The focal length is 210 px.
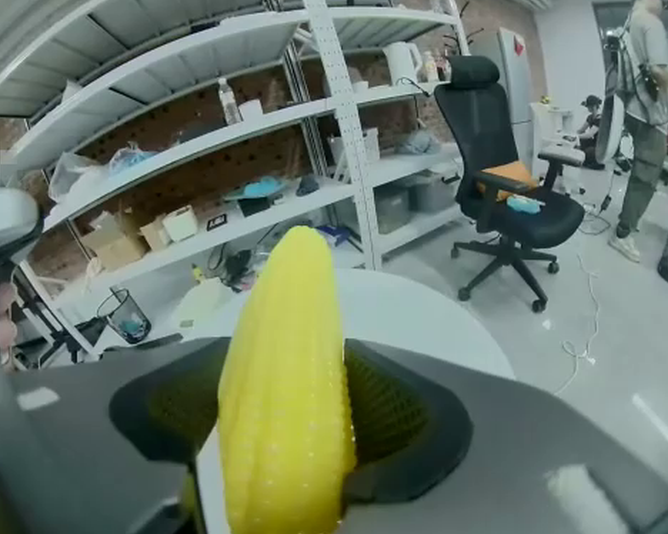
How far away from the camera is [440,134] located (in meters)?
1.774

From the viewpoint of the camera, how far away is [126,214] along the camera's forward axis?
71.3 centimetres

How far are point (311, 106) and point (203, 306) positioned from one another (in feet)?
3.127

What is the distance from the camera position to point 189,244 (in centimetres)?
84.3

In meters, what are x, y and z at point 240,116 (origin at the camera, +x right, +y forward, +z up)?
(-0.381, 0.725, 0.648)

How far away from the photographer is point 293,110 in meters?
0.725

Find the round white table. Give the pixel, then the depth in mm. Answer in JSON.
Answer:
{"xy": [436, 309], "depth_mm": 310}

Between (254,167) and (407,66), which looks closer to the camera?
(407,66)

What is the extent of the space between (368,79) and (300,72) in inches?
23.16

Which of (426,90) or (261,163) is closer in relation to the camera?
(426,90)

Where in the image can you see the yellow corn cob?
(286, 394)

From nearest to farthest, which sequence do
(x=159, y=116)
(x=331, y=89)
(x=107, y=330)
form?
1. (x=331, y=89)
2. (x=159, y=116)
3. (x=107, y=330)

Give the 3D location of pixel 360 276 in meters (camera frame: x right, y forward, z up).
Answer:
(0.048, 0.396, -0.017)

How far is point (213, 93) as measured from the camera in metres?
0.955

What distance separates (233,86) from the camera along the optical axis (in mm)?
983

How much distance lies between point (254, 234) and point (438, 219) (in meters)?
1.272

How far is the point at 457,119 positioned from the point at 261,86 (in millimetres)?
1184

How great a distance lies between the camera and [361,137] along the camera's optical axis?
900mm

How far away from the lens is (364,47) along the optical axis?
1.115 metres
